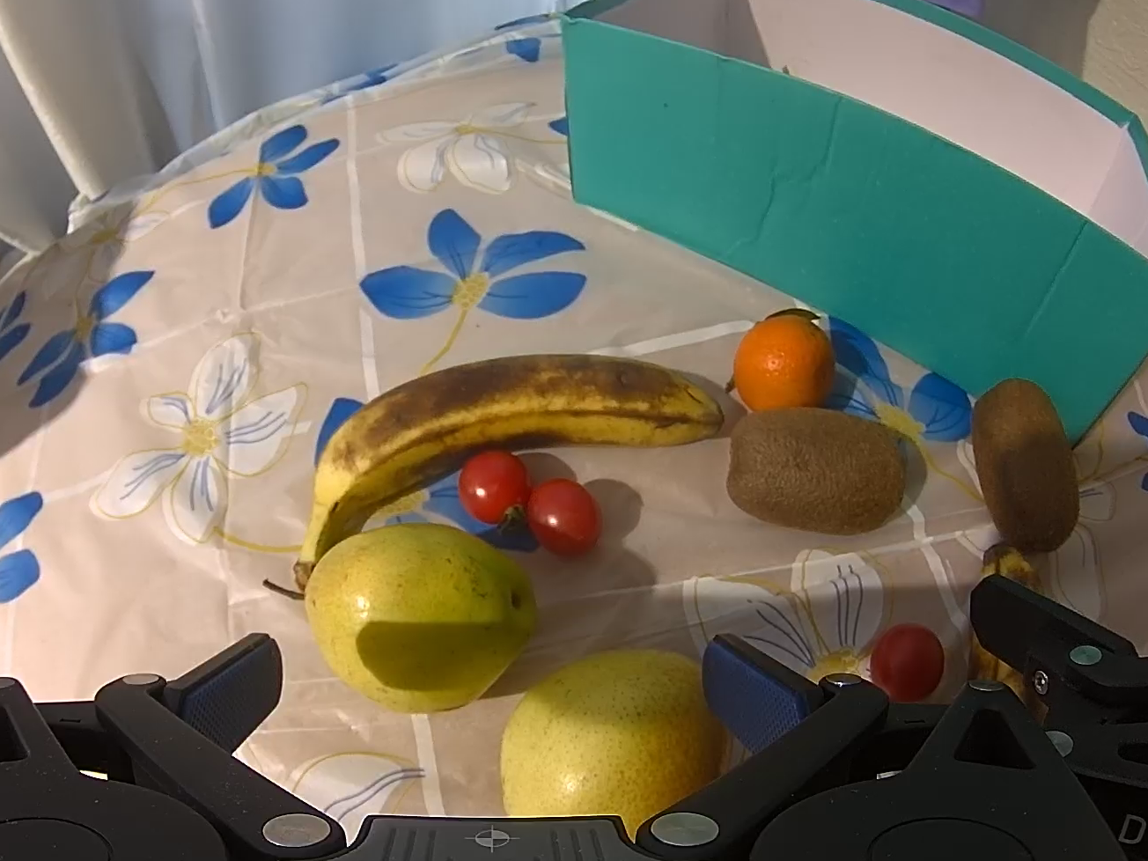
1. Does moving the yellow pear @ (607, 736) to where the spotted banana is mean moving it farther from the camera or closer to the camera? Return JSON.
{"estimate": "farther"}
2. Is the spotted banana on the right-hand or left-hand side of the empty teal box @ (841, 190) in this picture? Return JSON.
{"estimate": "left"}
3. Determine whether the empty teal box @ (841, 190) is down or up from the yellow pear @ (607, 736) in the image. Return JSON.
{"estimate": "up"}
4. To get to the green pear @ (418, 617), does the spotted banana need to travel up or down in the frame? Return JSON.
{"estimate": "down"}
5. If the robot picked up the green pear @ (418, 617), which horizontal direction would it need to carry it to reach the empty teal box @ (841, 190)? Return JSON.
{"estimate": "right"}
